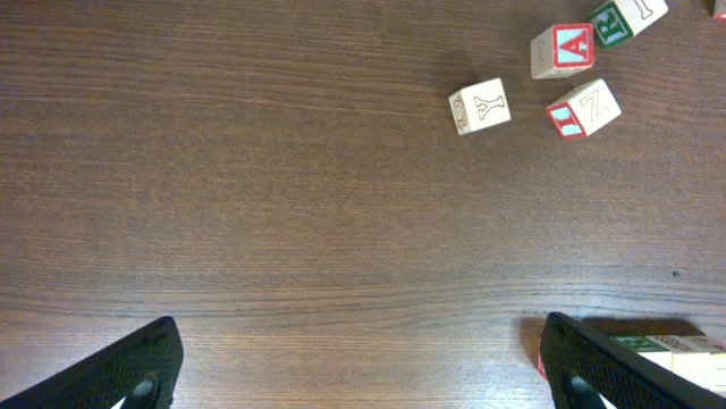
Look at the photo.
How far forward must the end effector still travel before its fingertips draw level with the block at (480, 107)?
Moving straight along its axis, the tool tip reaches the level of the block at (480, 107) after 19.0 cm.
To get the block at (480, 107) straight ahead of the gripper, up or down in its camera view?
Seen from the hand camera, aiming at the block at (480, 107) calls for a shift up.
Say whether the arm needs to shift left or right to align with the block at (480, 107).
The lateral correction needed for the block at (480, 107) is to the right.
